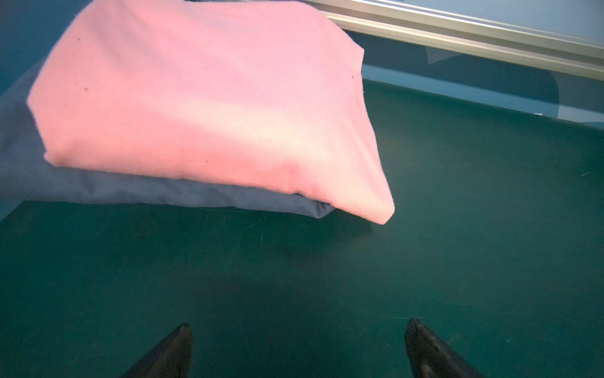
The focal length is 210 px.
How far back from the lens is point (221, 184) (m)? Around 0.140 m
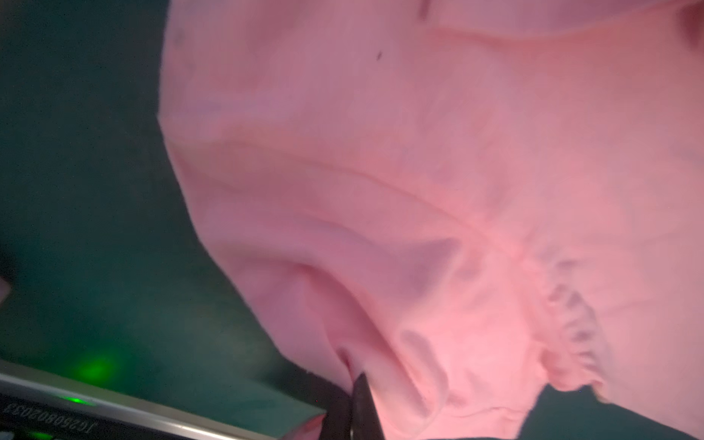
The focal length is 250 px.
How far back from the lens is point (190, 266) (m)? Around 0.101 m
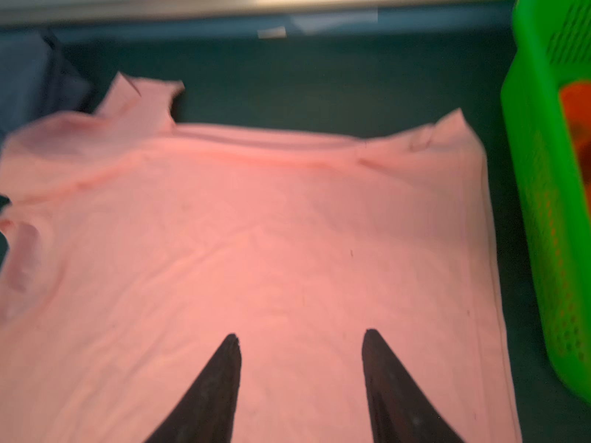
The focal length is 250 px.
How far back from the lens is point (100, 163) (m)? Around 0.344 m
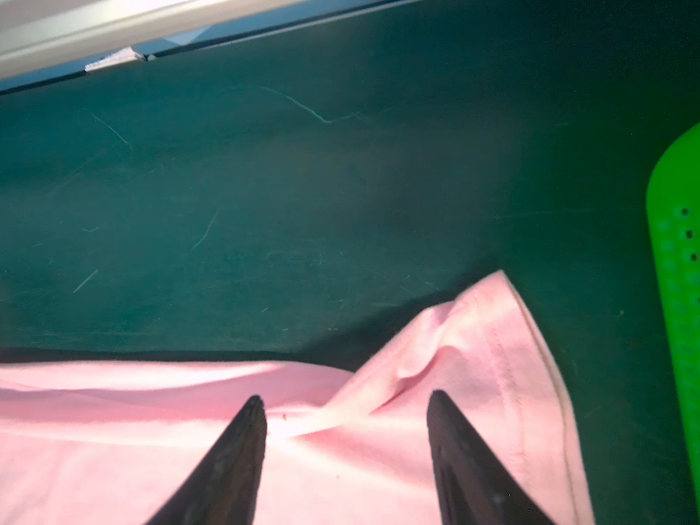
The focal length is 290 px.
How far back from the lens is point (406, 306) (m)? Around 0.153 m
